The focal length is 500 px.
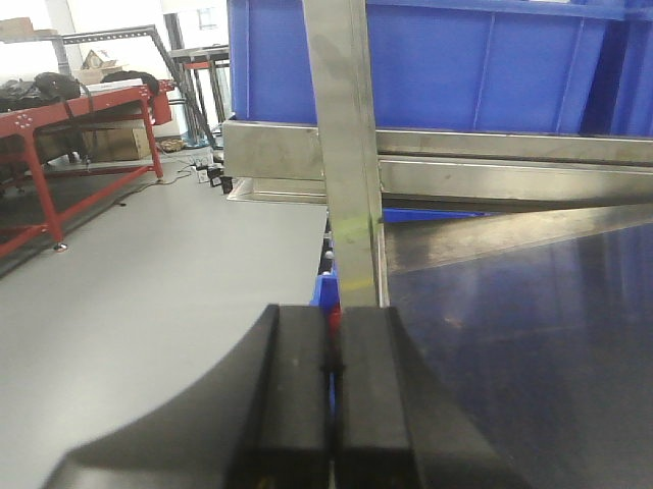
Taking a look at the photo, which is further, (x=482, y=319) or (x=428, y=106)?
(x=428, y=106)

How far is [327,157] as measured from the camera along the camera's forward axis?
57.5 centimetres

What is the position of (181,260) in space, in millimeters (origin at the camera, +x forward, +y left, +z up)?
(2404, 637, -183)

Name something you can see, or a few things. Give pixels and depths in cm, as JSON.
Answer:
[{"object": "grey floor", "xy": [153, 296], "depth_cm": 208.2}, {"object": "red-framed workbench", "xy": [49, 114], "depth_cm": 293.2}]

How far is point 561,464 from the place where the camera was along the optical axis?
266 millimetres

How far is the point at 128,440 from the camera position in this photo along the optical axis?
0.065 m

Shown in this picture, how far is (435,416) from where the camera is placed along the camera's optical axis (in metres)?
0.078

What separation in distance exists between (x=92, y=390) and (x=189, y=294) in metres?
0.587

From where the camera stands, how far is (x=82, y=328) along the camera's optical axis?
6.251ft

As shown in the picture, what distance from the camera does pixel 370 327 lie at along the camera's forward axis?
0.336ft

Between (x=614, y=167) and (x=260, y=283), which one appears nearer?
(x=614, y=167)

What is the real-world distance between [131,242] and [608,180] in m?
2.517

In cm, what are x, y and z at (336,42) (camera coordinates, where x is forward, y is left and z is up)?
(53.1, -2.3, 19.0)

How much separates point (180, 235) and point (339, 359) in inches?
107.71

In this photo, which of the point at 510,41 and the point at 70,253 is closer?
the point at 510,41

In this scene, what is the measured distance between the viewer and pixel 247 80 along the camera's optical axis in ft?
2.142

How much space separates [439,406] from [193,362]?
5.378ft

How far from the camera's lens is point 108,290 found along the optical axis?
2.185m
